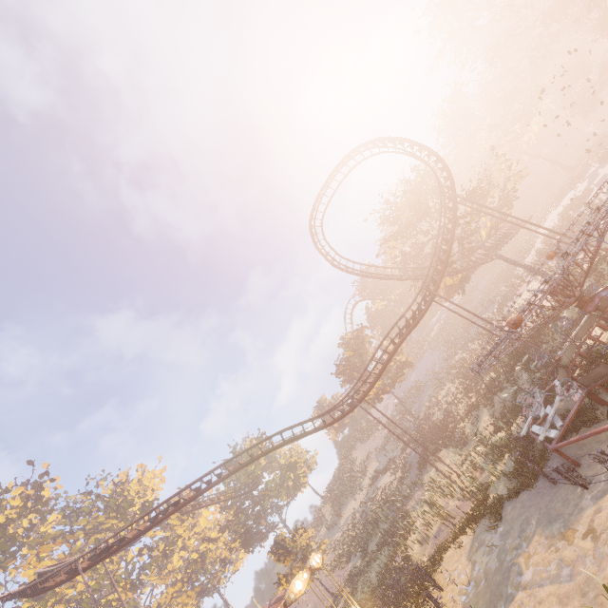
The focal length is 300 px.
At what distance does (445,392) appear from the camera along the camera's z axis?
136 feet

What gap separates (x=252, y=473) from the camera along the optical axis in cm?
4891

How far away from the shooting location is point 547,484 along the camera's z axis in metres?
11.5

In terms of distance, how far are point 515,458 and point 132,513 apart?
56.4 m

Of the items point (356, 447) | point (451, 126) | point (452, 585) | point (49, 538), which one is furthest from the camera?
point (356, 447)

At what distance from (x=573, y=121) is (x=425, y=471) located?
81551 mm

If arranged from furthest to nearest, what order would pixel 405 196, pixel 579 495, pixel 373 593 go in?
1. pixel 405 196
2. pixel 373 593
3. pixel 579 495

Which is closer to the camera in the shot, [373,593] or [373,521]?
[373,593]

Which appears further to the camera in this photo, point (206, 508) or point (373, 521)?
point (206, 508)

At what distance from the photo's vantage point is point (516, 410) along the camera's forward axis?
2066 centimetres

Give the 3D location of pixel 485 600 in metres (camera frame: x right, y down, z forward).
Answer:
(6.19, 10.09, 10.34)

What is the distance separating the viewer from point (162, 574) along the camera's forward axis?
162 feet

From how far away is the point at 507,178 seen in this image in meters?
31.6

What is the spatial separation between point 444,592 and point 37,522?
5924 centimetres

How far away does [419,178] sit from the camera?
35594mm

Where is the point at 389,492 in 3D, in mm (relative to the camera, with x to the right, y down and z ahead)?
(10049, 22040, 35531)

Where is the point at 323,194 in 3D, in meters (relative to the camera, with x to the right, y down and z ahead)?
(1.91, -10.78, 29.88)

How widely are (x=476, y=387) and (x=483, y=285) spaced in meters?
44.7

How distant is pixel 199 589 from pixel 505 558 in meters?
48.5

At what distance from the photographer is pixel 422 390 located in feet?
167

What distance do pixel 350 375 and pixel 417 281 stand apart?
59.5 feet

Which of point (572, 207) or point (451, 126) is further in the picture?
point (451, 126)

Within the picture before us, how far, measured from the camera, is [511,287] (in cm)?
4269
